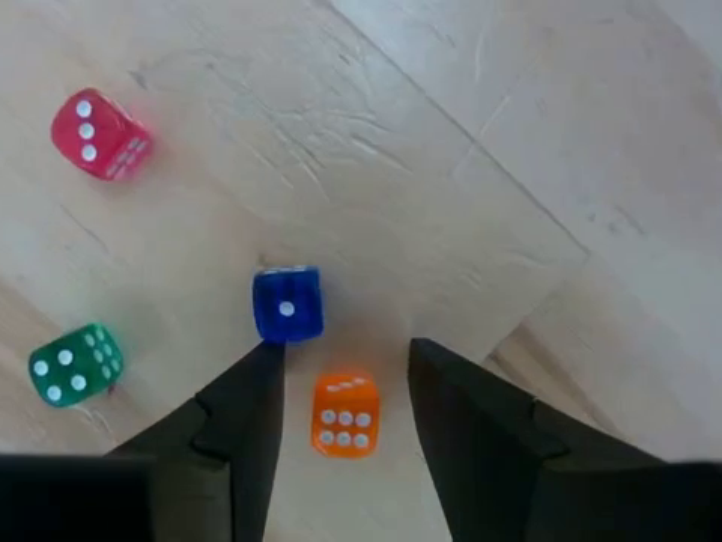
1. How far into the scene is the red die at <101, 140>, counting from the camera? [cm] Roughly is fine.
9
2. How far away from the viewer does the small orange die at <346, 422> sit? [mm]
100
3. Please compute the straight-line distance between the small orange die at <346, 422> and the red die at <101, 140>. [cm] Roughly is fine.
7
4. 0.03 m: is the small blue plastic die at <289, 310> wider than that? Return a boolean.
False
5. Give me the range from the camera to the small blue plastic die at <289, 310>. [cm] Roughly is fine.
10
